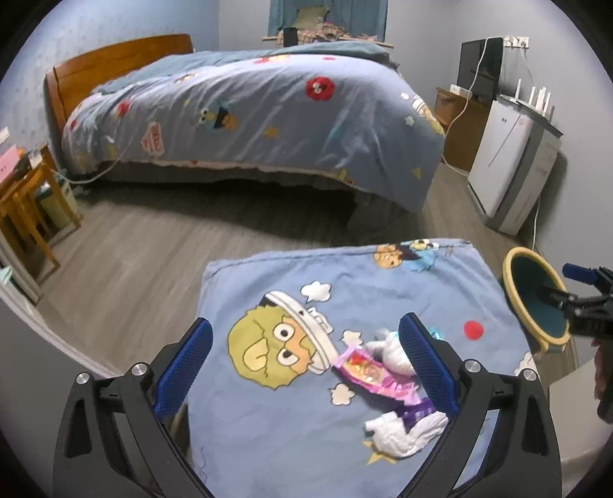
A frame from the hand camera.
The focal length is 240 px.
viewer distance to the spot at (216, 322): 304 mm
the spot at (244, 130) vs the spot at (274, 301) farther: the spot at (244, 130)
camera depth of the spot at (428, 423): 192 mm
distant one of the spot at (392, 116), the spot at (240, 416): the spot at (392, 116)
